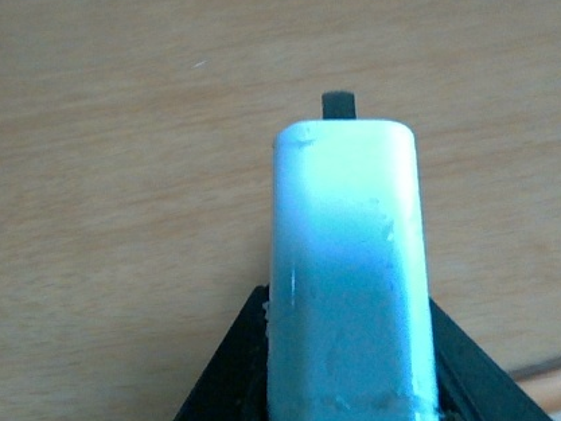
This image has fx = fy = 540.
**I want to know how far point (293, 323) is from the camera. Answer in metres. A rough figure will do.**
0.07 m

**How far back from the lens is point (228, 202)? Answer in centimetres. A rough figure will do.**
20 cm

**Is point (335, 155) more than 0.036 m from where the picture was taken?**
yes

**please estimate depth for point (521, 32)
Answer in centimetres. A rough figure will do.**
28 cm

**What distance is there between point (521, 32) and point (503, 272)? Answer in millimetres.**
156 mm

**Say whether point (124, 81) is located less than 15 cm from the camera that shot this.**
no

